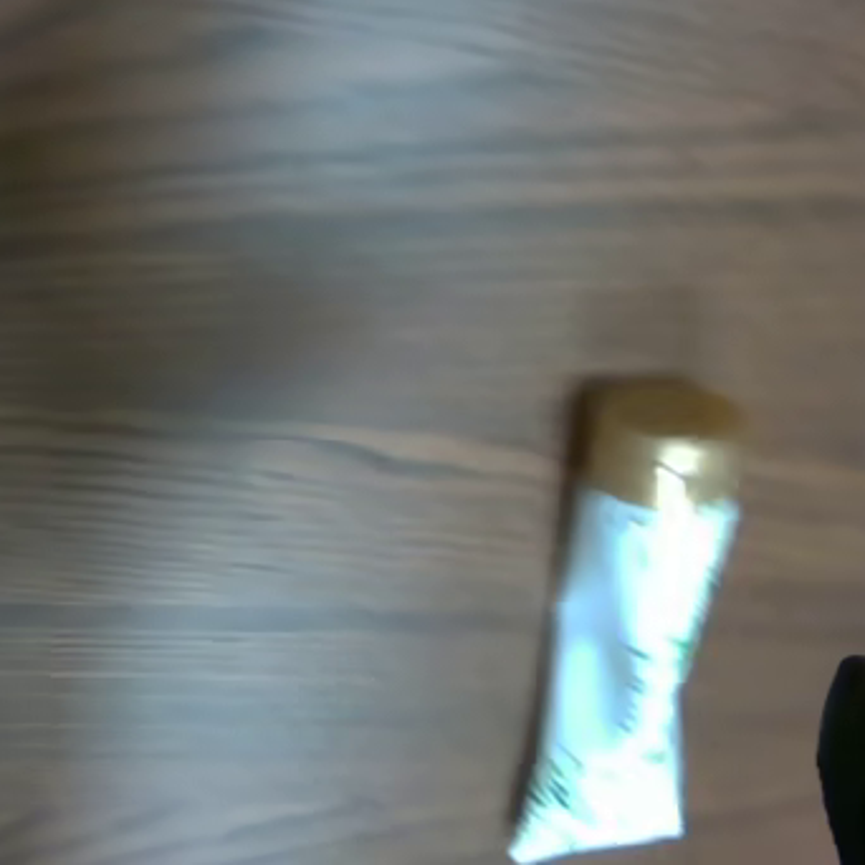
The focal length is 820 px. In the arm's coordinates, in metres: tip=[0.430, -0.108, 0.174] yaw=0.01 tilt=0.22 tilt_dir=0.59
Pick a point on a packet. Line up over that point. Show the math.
Packet: pixel (653, 512)
Where the gripper would land: (271, 335)
Offset right in the image: about 0.115 m
Offset up in the image: about -0.052 m
Image right, in the arm's axes = (cos(yaw), sin(yaw)) = (cos(0.01), sin(0.01)) = (1.000, 0.010)
Image up, in the arm's axes = (-sin(yaw), cos(yaw)) = (-0.010, 1.000)
Move = offset right * image right + offset up * image up = 0.115 * (1.000, 0.010) + (-0.052) * (-0.010, 1.000) = (0.116, -0.051) m
Target = tip + move = (0.430, -0.108) + (0.116, -0.051) = (0.546, -0.159) m
Distance to move = sqrt(0.116^2 + (-0.051)^2) = 0.127 m
Lined up before the move (within 0.02 m)? 0.127 >= 0.02, so no
